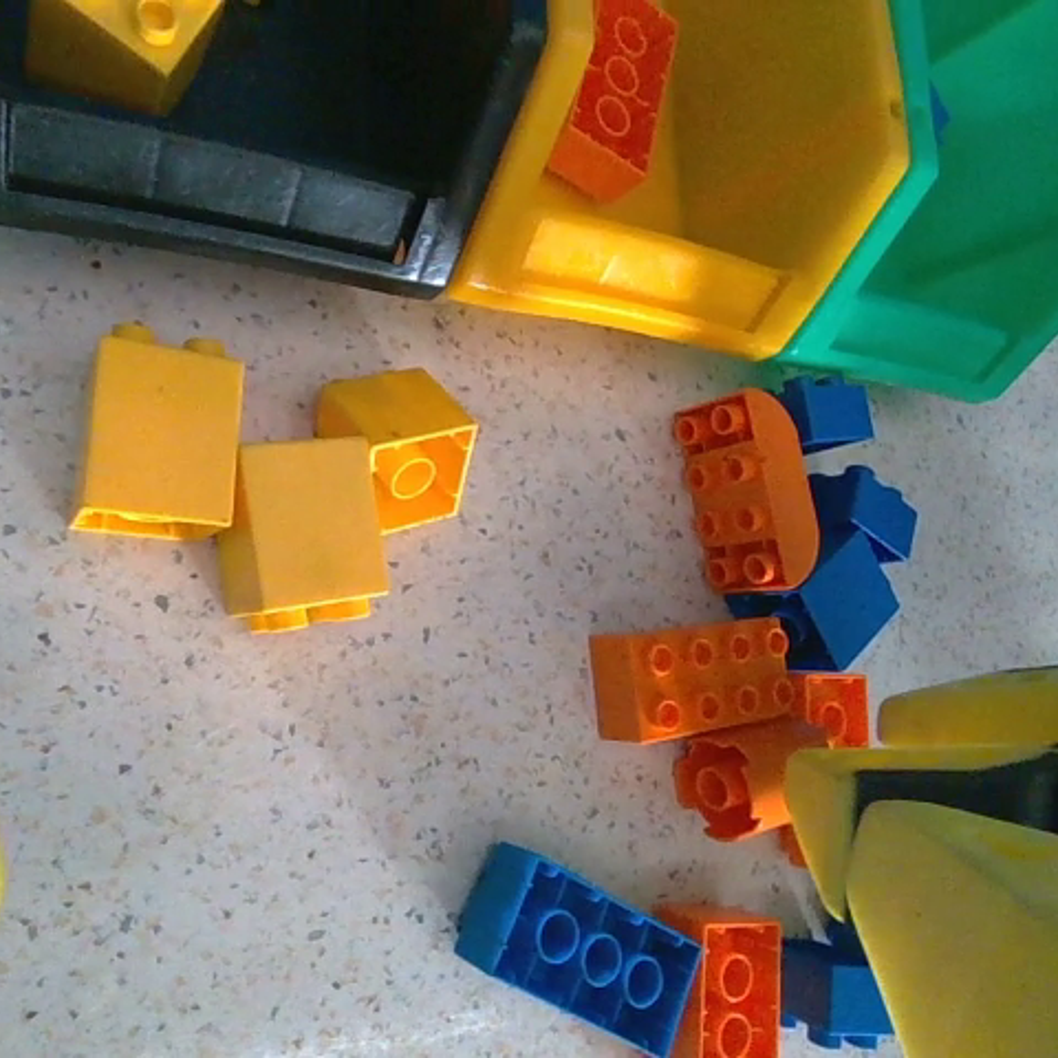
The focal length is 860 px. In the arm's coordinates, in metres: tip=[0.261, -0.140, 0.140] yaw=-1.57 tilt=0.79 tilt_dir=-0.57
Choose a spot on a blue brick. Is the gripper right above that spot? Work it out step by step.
Blue brick: at (538, 926)
Spot straight below the gripper: (168, 749)
Gap right in the picture ~ 0.090 m
Gap up in the picture ~ -0.046 m
Picture right, in the arm's axes = (cos(yaw), sin(yaw)) = (cos(-1.57), sin(-1.57)) = (0.001, -1.000)
Picture up, in the arm's axes = (-sin(yaw), cos(yaw)) = (1.000, 0.001)
Move = gap right * picture right + gap up * picture up = 0.090 * (0.001, -1.000) + (-0.046) * (1.000, 0.001) = (-0.046, -0.090) m
Goal = tip + move = (0.261, -0.140) + (-0.046, -0.090) = (0.215, -0.230) m
Distance to move = sqrt((-0.046)**2 + (-0.090)**2) = 0.101 m
Lined up (within 0.02 m)? 0.101 >= 0.02, so no
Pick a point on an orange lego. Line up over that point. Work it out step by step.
Orange lego: at (677, 682)
Spot straight below the gripper: (168, 749)
Gap right in the picture ~ 0.143 m
Gap up in the picture ~ 0.016 m
Picture right, in the arm's axes = (cos(yaw), sin(yaw)) = (cos(-1.57), sin(-1.57)) = (0.001, -1.000)
Picture up, in the arm's axes = (-sin(yaw), cos(yaw)) = (1.000, 0.001)
Move = gap right * picture right + gap up * picture up = 0.143 * (0.001, -1.000) + 0.016 * (1.000, 0.001) = (0.016, -0.143) m
Goal = tip + move = (0.261, -0.140) + (0.016, -0.143) = (0.277, -0.283) m
Distance to move = sqrt(0.016**2 + (-0.143)**2) = 0.144 m
Lined up to begin with (within 0.02 m)? 0.144 >= 0.02, so no
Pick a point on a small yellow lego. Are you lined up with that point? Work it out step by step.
Small yellow lego: at (417, 428)
Spot straight below the gripper: (168, 749)
Gap right in the picture ~ 0.051 m
Gap up in the picture ~ 0.078 m
Picture right, in the arm's axes = (cos(yaw), sin(yaw)) = (cos(-1.57), sin(-1.57)) = (0.001, -1.000)
Picture up, in the arm's axes = (-sin(yaw), cos(yaw)) = (1.000, 0.001)
Move = gap right * picture right + gap up * picture up = 0.051 * (0.001, -1.000) + 0.078 * (1.000, 0.001) = (0.078, -0.051) m
Goal = tip + move = (0.261, -0.140) + (0.078, -0.051) = (0.339, -0.191) m
Distance to move = sqrt(0.078**2 + (-0.051)**2) = 0.093 m
Lined up (within 0.02 m)? 0.093 >= 0.02, so no
